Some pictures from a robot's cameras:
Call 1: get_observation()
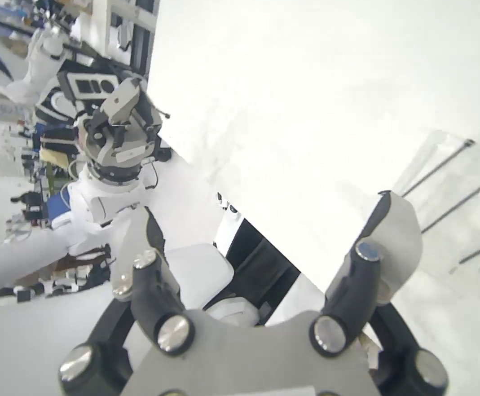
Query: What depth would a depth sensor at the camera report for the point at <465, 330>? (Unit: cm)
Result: Maybe 16.1 cm.
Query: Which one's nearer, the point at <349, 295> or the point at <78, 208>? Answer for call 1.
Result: the point at <349, 295>
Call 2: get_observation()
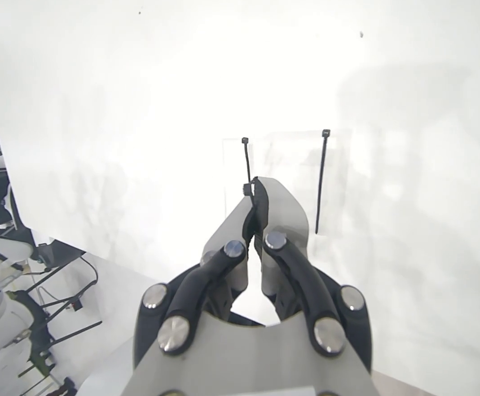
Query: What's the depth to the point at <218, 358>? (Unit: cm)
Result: 5.6 cm from the camera.
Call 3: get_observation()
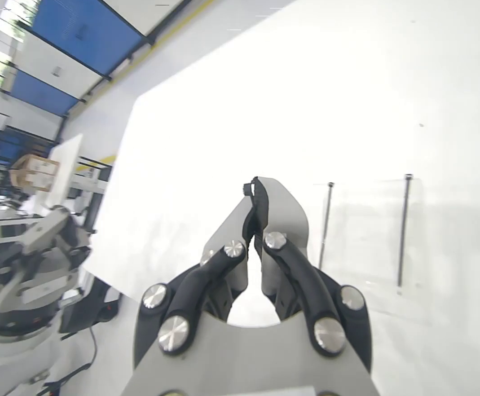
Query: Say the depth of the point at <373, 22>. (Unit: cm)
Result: About 24.4 cm from the camera.
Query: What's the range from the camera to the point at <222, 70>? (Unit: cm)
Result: Looks like 43.6 cm.
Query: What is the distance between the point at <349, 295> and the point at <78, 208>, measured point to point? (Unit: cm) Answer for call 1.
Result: It's about 44.0 cm.
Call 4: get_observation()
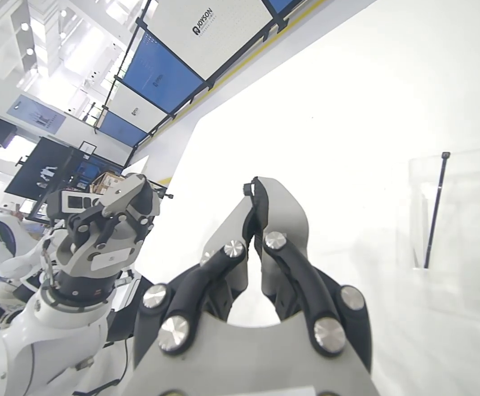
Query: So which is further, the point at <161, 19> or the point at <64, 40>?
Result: I think the point at <64, 40>.
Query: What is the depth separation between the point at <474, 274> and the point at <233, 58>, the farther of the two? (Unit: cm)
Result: Approximately 239.1 cm.
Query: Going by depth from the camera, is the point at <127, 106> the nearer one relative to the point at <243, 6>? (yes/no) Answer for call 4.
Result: No.
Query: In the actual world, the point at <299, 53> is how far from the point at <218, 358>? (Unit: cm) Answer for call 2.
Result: Looks like 20.3 cm.
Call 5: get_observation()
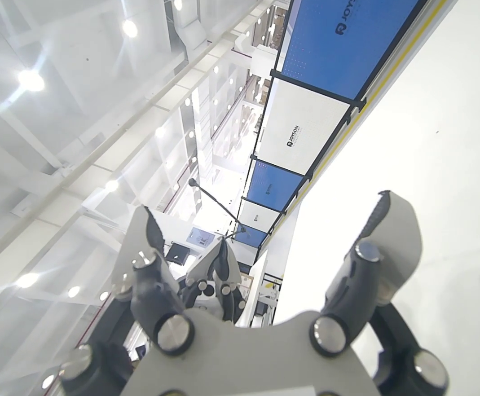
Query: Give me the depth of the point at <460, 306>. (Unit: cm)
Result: Estimated at 14.3 cm.
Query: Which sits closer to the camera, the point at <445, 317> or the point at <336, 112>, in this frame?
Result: Should be the point at <445, 317>.
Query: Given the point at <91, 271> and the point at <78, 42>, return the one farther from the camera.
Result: The point at <91, 271> is further.
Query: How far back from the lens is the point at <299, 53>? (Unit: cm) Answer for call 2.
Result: 16.2 cm.
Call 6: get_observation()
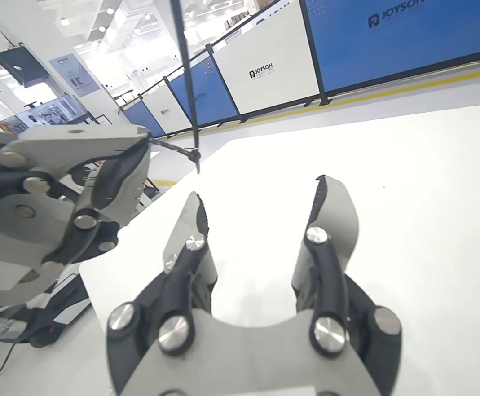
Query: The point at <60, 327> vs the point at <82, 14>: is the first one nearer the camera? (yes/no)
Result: Yes.
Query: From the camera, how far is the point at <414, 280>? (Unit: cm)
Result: The camera is 17.5 cm from the point at <414, 280>.
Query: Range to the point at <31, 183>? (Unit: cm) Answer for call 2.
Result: I'd estimate 51.1 cm.
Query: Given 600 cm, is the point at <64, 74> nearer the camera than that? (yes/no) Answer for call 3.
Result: Yes.
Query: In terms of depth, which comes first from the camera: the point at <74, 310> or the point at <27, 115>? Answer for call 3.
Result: The point at <74, 310> is closer.
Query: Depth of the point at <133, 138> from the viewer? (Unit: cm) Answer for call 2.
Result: I'd say 29.2 cm.
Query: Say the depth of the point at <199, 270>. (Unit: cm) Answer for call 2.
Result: It's about 8.0 cm away.
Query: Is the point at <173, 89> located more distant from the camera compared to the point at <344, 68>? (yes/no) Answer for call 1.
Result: Yes.
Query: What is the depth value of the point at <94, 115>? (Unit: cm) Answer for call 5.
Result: I'd estimate 409.6 cm.
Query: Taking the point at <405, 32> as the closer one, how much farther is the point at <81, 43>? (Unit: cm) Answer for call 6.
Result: 318.5 cm more distance.
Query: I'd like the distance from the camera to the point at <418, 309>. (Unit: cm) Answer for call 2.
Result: I'd estimate 15.5 cm.
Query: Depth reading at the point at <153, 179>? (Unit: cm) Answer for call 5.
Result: It's 576.6 cm away.
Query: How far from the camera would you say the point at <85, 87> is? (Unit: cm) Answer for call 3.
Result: Around 349.4 cm.
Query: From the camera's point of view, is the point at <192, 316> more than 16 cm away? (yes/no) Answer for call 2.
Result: No.
